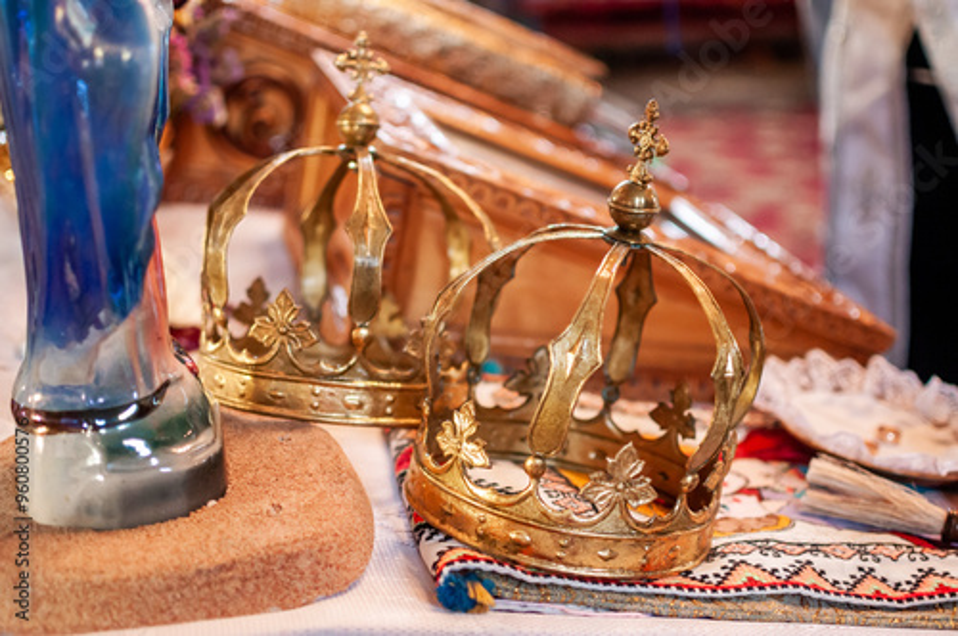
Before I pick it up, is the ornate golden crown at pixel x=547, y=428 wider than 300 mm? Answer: no
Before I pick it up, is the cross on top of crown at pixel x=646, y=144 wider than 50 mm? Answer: no
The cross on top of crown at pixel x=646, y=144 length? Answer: 47 mm
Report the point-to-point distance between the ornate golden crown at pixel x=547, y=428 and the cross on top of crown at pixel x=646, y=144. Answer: 168 mm
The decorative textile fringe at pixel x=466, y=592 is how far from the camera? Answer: 805 mm
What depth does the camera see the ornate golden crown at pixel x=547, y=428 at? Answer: 810 mm
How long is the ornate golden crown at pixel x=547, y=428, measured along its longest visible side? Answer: 266 mm
